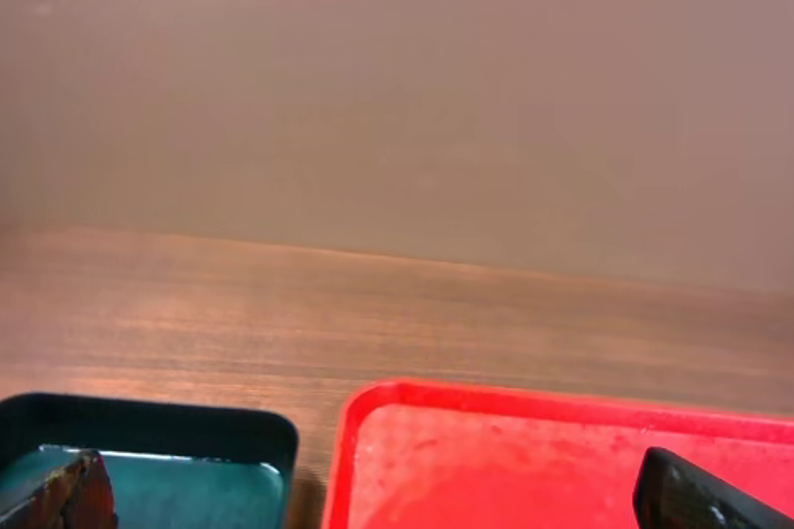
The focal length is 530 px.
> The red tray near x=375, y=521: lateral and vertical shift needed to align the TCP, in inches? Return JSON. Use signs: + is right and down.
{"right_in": 0.0, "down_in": 7.1}
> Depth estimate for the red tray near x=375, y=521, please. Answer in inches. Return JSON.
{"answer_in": 12.0}
